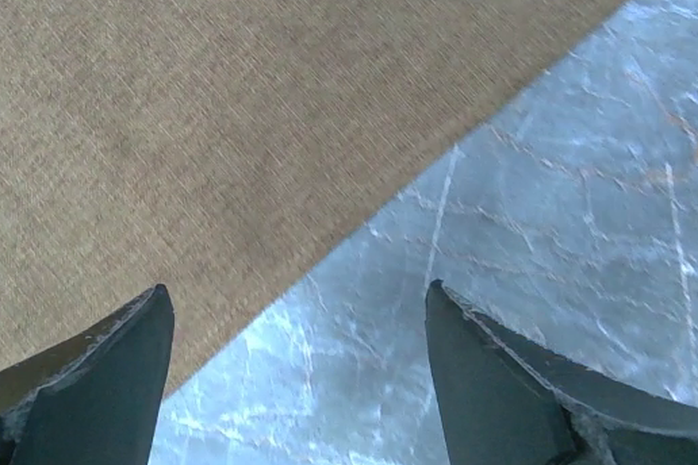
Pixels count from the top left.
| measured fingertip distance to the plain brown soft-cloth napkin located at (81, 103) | 14 cm |
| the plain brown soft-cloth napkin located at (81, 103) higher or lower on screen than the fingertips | higher |
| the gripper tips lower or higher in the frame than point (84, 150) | lower |
